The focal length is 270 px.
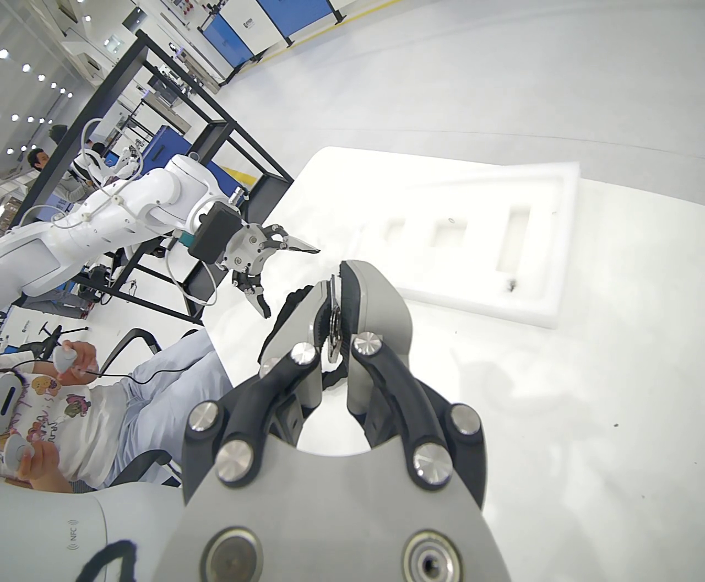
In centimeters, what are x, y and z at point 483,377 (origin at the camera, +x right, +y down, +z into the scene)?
(16.6, 11.7, 30.7)

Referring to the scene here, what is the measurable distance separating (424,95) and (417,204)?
59.16 inches

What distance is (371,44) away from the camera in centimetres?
223.2

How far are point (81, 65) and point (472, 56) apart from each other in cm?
669.0

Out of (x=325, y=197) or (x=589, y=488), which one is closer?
(x=589, y=488)

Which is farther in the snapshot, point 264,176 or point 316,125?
point 316,125

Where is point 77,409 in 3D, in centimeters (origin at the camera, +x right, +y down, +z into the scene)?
(-76.0, 37.0, 69.5)

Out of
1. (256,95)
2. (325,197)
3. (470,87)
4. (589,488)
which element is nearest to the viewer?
(589,488)

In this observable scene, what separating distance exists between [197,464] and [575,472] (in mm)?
336

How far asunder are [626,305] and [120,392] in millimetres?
1192

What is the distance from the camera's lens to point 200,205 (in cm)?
38.1

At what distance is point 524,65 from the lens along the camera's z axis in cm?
120.9

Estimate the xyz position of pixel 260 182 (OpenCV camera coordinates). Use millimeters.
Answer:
(-431, -497, 1344)

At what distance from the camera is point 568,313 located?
0.933 ft

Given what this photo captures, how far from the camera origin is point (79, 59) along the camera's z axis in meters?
4.20

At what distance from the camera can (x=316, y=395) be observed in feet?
0.29

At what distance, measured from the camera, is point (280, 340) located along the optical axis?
9.5 centimetres

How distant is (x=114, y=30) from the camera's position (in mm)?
4092

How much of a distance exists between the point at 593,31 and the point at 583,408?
1.81 meters

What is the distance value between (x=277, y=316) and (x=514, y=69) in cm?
166.5

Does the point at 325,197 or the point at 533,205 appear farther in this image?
the point at 325,197

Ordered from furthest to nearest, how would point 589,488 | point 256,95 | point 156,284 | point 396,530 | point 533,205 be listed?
point 256,95, point 156,284, point 533,205, point 589,488, point 396,530

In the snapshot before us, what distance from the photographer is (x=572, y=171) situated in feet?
1.00
